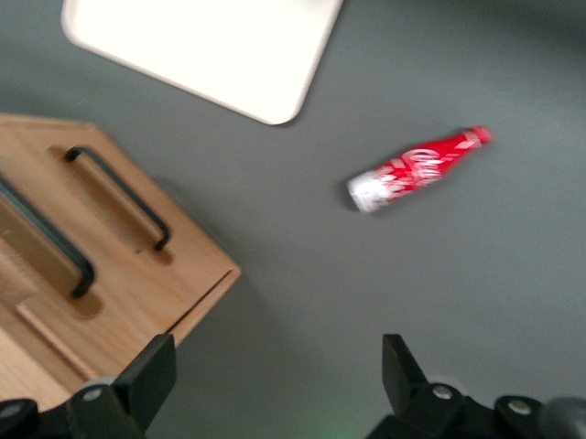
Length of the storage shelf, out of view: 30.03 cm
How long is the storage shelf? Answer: 30.03 cm
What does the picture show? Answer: A robot gripper's dark fingers reach in over a grey surface holding a red and white bottle, a wooden piece with black handles, and a pale rounded-corner panel.
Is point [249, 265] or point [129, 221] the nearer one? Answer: Point [129, 221] is closer.
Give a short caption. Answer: Red and white bottle on a grey surface
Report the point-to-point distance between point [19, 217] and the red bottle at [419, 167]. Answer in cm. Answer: My estimate is 45.1 cm.
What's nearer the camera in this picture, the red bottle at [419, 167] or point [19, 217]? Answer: Point [19, 217], it seems.
